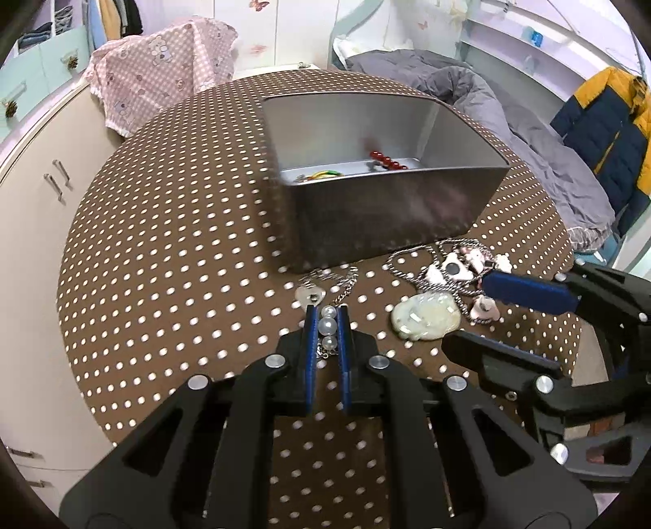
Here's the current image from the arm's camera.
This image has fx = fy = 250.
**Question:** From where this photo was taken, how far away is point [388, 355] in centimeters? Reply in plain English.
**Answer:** About 12.1 centimeters.

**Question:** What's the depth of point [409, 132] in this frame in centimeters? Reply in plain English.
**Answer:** Depth: 19.0 centimeters.

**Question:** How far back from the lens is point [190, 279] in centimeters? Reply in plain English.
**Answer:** 13.5 centimeters from the camera.

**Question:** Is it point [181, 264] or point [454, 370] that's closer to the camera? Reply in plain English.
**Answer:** Point [454, 370] is closer.

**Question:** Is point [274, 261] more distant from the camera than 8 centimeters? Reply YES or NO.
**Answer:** YES

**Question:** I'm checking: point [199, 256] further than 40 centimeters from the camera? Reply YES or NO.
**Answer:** NO

